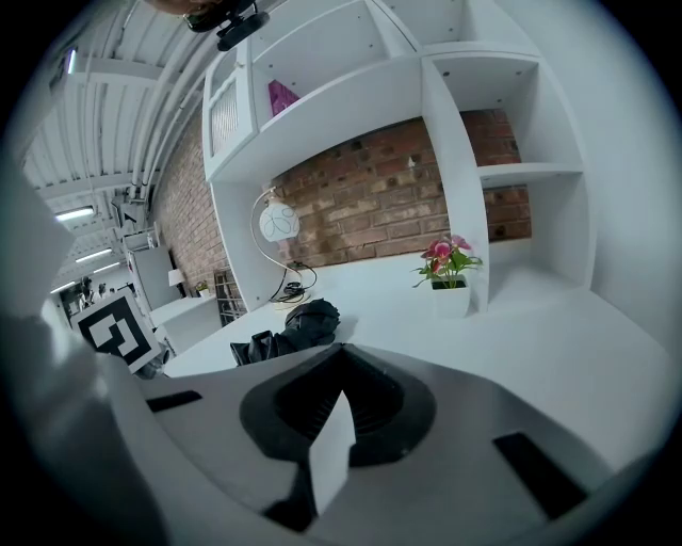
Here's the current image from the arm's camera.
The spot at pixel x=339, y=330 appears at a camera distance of 0.328 m.
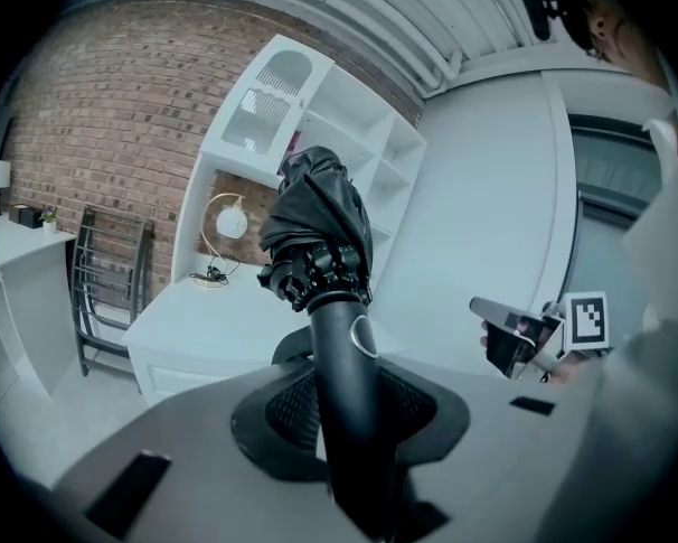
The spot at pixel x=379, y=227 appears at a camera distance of 0.879 m.
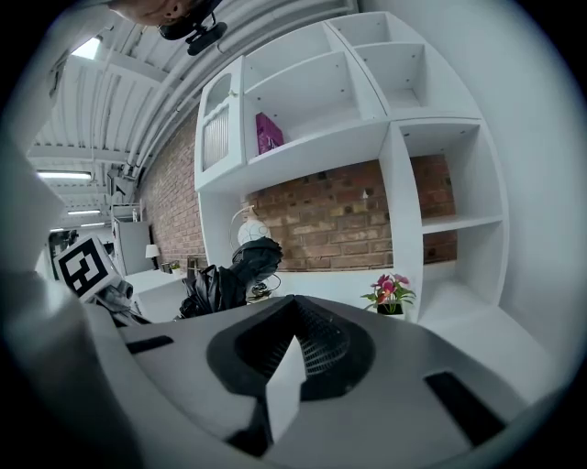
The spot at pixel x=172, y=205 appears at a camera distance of 1.235 m.
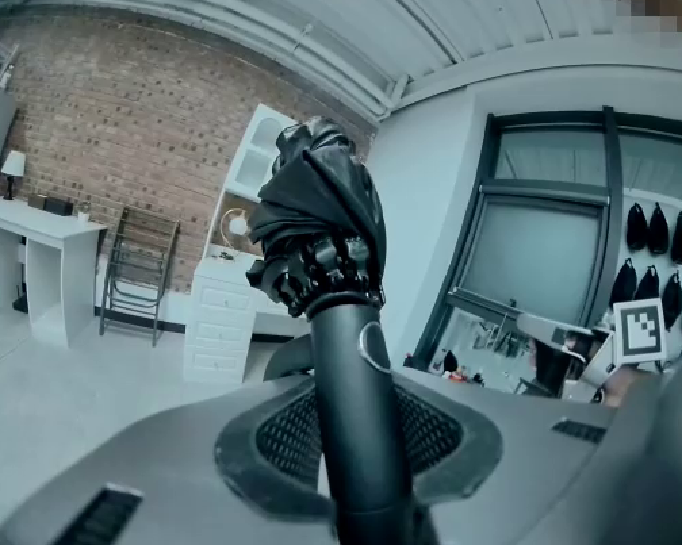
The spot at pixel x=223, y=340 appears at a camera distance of 1.143 m.
